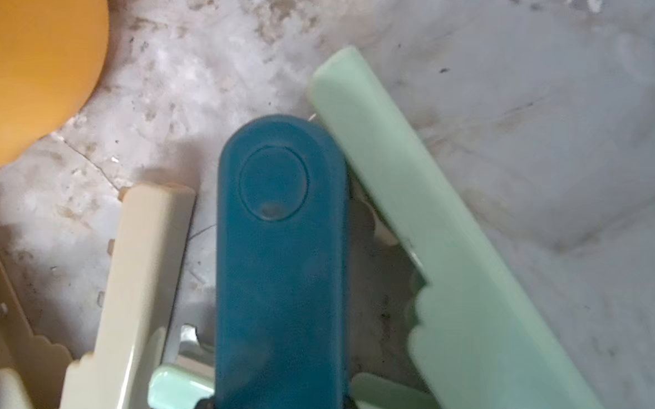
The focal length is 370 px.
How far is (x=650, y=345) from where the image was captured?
11.5 cm

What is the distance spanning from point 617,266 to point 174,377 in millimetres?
132

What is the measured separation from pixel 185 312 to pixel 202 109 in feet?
0.231

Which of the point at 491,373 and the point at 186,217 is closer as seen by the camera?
the point at 491,373

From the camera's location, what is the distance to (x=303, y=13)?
122 millimetres

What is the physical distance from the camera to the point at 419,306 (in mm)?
93

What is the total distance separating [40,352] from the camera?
0.135m

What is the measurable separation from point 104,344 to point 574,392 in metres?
0.130

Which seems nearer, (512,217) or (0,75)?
(0,75)

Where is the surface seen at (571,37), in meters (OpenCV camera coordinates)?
(0.066, -0.043, 0.113)

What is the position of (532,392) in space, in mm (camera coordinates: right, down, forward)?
(45, 39, 91)

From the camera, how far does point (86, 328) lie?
0.141 meters

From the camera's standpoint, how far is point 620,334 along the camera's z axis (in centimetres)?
11.5

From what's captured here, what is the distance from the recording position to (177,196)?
11.6cm

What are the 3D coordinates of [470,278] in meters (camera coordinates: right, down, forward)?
(0.032, 0.016, 0.091)

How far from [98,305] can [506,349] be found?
141 millimetres

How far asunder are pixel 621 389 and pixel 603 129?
6.7 centimetres

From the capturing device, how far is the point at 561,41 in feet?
0.372

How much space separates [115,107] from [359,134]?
100 mm

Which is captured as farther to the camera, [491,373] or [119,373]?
[119,373]

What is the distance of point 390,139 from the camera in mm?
92
